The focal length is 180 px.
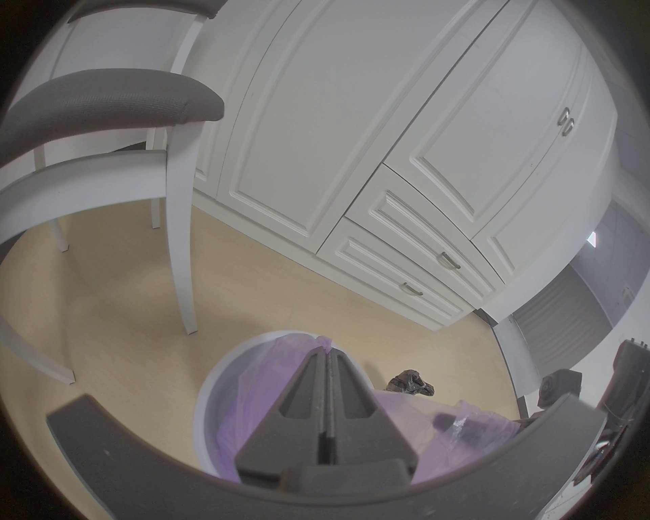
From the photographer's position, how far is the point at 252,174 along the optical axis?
0.47m

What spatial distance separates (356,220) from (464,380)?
106.8 cm

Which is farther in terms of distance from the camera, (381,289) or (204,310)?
(381,289)

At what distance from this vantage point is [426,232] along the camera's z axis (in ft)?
1.63

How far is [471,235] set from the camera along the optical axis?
1.556 feet

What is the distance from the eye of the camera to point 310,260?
64.5 centimetres

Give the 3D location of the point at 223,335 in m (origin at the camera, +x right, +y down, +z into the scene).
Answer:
(-0.242, 0.180, 0.366)

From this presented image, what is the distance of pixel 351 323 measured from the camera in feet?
1.98

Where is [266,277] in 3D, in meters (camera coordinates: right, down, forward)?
(-0.188, 0.053, 0.551)

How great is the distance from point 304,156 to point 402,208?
30.3 centimetres

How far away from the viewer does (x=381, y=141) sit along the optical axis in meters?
0.37

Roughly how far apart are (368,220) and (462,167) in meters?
0.31

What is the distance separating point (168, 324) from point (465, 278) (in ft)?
3.13

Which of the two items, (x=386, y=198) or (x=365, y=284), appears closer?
(x=386, y=198)

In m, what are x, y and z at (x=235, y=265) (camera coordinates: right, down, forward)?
(-0.281, 0.014, 0.515)

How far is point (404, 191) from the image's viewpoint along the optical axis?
435 mm

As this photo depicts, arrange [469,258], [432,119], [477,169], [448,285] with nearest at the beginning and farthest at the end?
[432,119]
[477,169]
[469,258]
[448,285]

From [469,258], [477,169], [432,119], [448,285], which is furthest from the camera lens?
[448,285]

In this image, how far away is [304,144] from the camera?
1.313 feet

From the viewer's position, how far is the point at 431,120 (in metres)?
0.31

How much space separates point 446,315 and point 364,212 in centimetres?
66.9

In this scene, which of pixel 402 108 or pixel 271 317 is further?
pixel 271 317

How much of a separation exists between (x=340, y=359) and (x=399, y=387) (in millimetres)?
459
